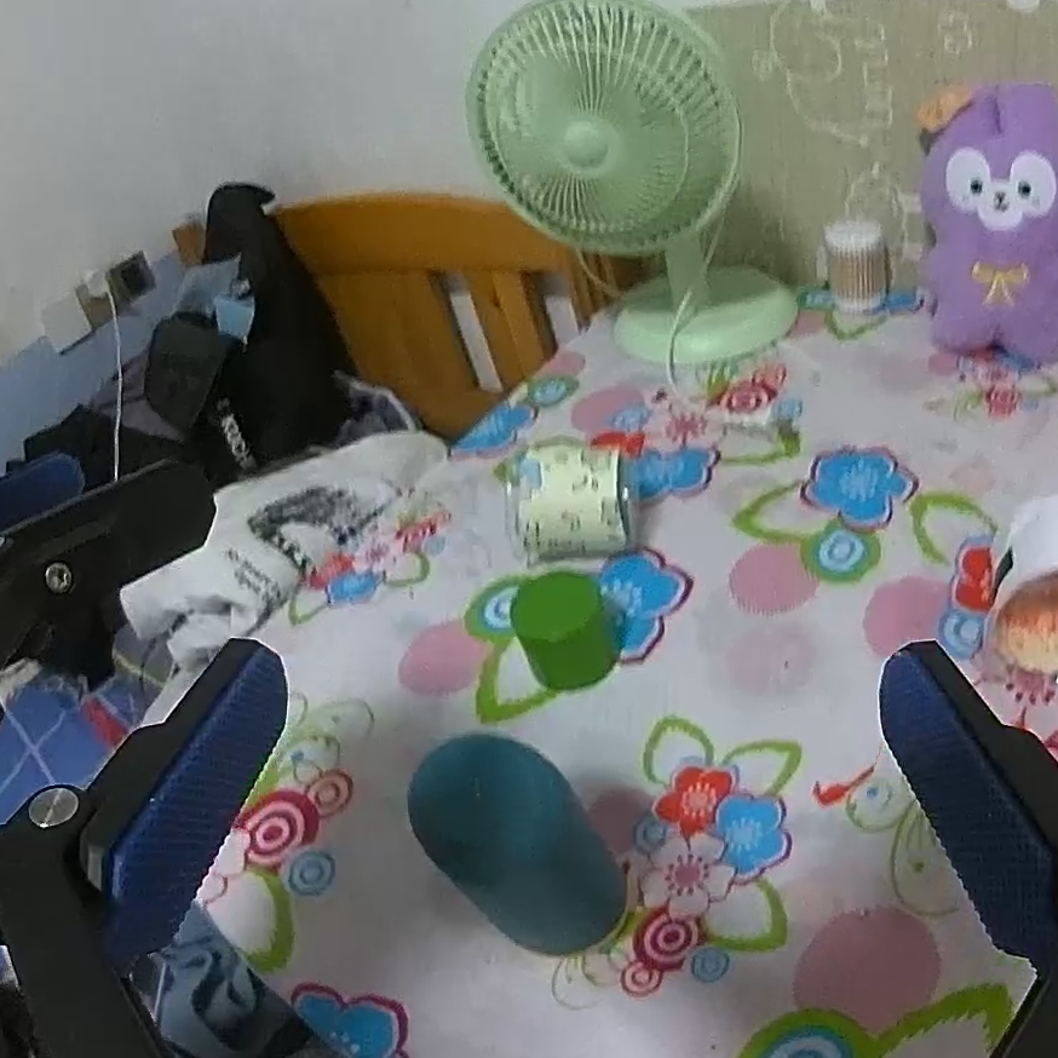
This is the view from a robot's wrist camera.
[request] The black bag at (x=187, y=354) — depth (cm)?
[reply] It's about 100.3 cm away.
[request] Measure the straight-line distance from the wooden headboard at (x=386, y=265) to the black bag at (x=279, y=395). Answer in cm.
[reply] My estimate is 24.7 cm.
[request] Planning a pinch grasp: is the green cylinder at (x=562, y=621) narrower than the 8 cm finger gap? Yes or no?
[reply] Yes.
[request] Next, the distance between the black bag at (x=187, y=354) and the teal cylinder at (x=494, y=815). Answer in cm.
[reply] Roughly 99.8 cm.
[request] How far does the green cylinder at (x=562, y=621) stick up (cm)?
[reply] It's 4.5 cm tall.
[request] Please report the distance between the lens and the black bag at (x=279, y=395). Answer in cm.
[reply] Around 102.4 cm.
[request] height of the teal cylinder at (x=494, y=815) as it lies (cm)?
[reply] I'd say 10.9 cm.
